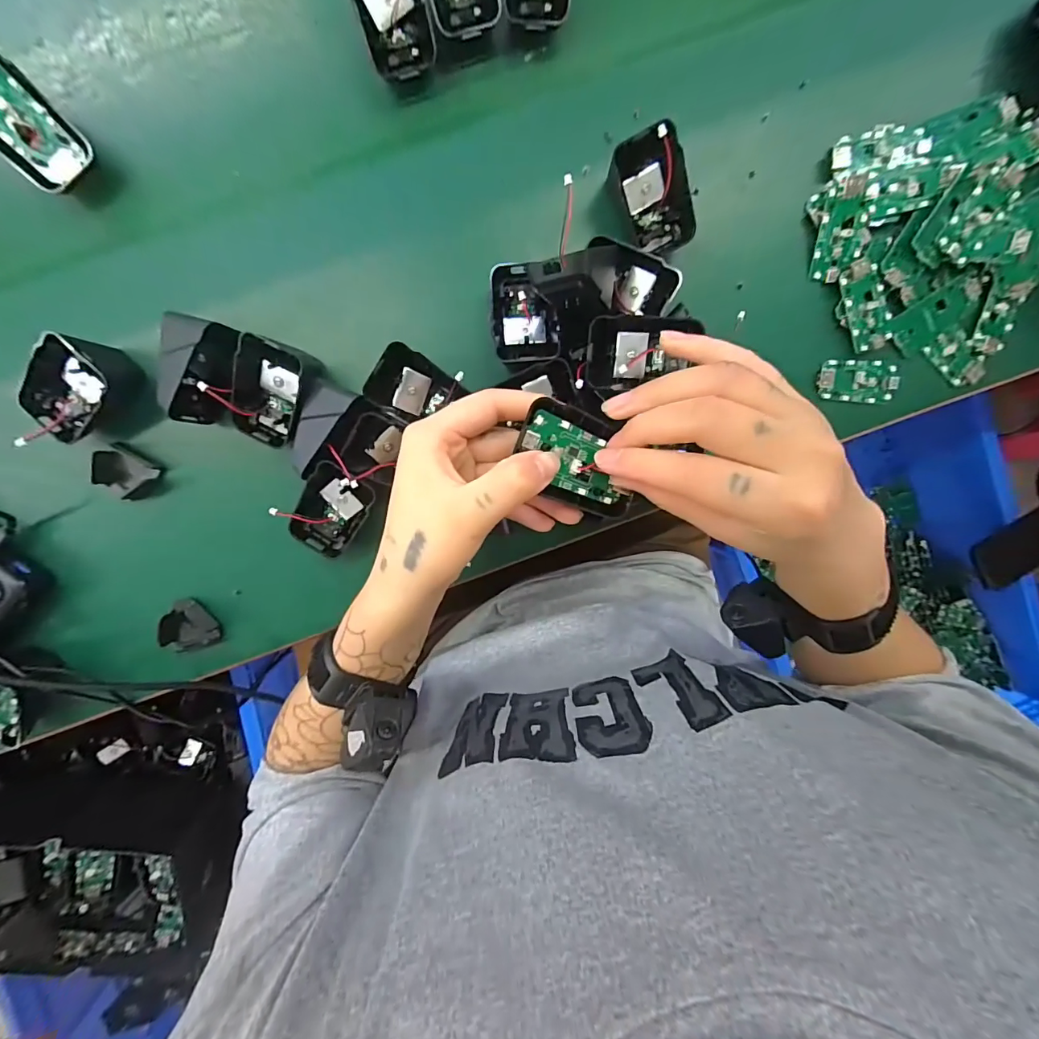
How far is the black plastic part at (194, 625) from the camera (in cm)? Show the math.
Edges: (156, 630), (224, 630)
True span ≈ 5.1 cm
Span in pixels = 224 - 156 = 68 px
Focal length ≈ 450 px
Depth = focal length · true span / span in pixels = 450 · 5.1 / 68 = 33.8 cm
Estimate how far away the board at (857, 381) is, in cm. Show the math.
Edges: (815, 379), (900, 383)
True span ≈ 6.7 cm
Span in pixels = √((900 - 815)² + (383 - 379)²) = 85 px
Depth = focal length · true span / span in pixels = 450 · 6.7 / 85 = 35.5 cm
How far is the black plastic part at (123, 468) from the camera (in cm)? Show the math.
Edges: (92, 454), (155, 488)
True span ≈ 5.2 cm
Span in pixels = √((155 - 92)² + (488 - 454)²) = 72 px
Depth = focal length · true span / span in pixels = 450 · 5.2 / 72 = 32.5 cm
